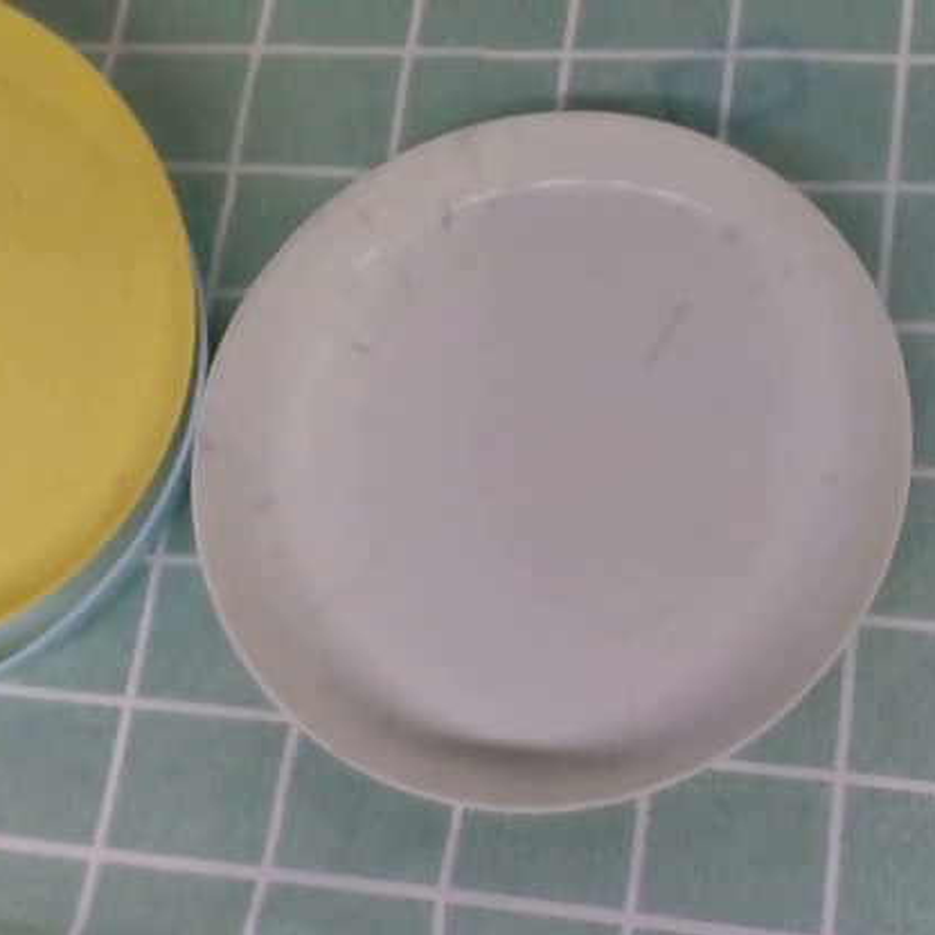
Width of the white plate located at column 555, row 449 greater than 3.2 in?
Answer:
yep
